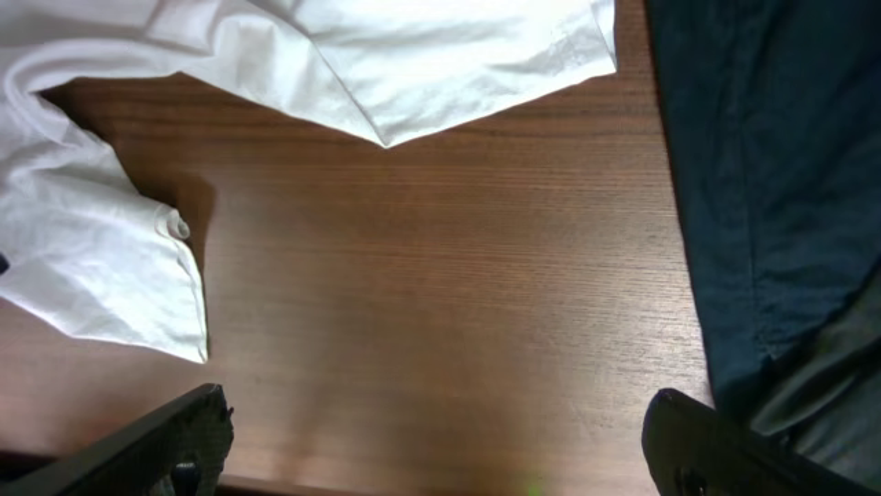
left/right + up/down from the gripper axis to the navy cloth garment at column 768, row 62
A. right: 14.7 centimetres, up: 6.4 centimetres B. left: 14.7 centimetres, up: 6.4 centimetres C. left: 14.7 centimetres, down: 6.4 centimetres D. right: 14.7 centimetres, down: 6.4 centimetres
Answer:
A. right: 14.7 centimetres, up: 6.4 centimetres
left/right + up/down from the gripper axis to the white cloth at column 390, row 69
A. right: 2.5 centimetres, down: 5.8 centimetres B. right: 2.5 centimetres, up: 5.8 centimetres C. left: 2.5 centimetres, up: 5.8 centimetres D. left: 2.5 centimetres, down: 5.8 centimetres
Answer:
C. left: 2.5 centimetres, up: 5.8 centimetres
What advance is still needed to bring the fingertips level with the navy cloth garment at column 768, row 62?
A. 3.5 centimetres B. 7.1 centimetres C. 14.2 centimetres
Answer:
C. 14.2 centimetres
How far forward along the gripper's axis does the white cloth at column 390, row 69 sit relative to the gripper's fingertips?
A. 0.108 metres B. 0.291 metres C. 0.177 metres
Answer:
C. 0.177 metres
